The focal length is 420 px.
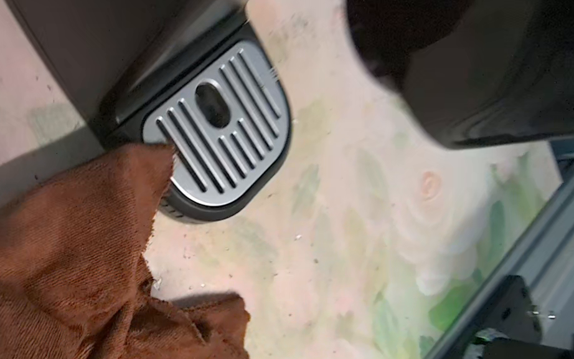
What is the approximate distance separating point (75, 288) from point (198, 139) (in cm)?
10.4

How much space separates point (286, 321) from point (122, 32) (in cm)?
21.8

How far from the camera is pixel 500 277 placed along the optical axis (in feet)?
1.588

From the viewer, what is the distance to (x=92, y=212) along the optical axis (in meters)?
0.188

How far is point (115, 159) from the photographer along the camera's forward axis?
197mm

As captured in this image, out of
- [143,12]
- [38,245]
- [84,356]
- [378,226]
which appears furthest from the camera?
[378,226]

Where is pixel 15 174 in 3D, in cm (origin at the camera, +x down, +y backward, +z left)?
(-0.2, -19.0, 14.1)

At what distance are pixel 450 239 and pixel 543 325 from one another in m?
0.158

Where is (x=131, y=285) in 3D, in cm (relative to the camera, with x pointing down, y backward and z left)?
(5.0, -19.7, 7.8)

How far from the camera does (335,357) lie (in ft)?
1.084

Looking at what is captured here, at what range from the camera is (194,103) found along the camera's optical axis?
0.240m

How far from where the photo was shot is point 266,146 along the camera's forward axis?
27.2 cm

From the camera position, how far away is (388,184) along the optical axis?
38.8 centimetres

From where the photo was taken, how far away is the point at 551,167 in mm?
578

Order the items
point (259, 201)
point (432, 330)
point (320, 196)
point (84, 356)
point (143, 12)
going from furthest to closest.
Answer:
point (432, 330)
point (320, 196)
point (259, 201)
point (84, 356)
point (143, 12)

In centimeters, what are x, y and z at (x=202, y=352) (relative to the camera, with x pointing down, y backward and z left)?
(9.8, -24.6, 5.2)

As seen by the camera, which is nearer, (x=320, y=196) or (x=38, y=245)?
(x=38, y=245)

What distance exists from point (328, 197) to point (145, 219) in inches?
6.59

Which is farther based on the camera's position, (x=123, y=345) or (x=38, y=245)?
(x=123, y=345)

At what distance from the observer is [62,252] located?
0.180 m

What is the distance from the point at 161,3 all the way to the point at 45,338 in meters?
0.136

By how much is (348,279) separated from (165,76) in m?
0.207
